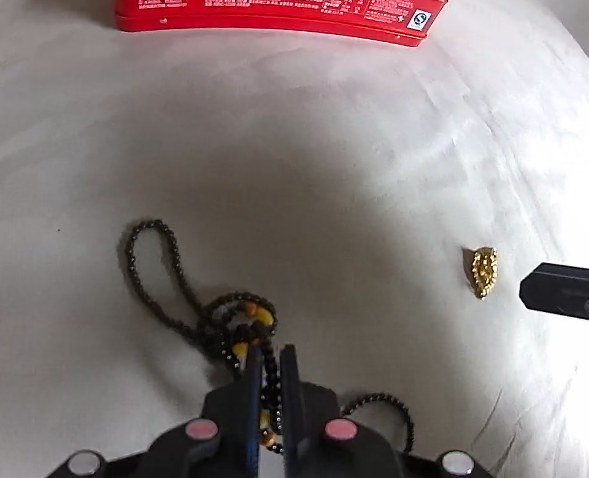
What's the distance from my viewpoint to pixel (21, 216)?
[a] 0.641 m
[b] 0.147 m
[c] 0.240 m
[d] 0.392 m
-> b
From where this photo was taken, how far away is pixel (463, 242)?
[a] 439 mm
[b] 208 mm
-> b
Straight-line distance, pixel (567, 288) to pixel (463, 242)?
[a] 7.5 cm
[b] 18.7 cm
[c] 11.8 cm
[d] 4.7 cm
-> a
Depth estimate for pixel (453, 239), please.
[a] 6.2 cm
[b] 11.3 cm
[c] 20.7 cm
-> c
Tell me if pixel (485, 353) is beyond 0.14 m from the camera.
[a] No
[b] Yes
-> b
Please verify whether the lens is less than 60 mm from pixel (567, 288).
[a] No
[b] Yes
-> a
